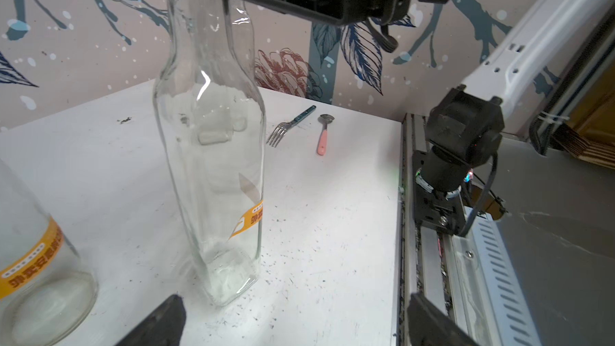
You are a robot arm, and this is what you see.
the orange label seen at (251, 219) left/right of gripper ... Left
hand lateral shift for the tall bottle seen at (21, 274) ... 189 mm left
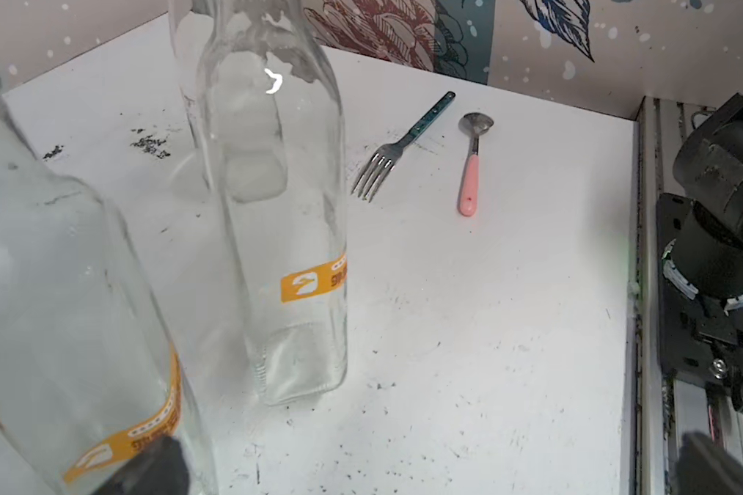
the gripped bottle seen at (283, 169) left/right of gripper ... Left
